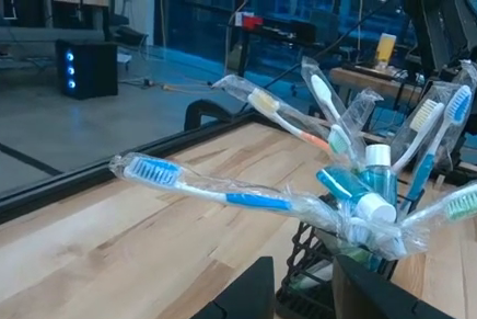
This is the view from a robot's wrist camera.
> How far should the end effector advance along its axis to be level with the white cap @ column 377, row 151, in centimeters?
21.9 cm.
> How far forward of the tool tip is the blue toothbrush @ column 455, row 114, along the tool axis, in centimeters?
22.3 cm.
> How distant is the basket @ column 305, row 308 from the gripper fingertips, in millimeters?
204 mm.
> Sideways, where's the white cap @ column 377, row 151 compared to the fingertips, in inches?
Right by 3.2 in.
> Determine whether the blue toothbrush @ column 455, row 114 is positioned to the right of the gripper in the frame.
Yes.
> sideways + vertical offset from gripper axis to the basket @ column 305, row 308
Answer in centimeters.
Right by 1.6 cm and down by 13.2 cm.
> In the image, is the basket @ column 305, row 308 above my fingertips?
No.
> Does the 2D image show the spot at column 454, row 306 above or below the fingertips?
Below.
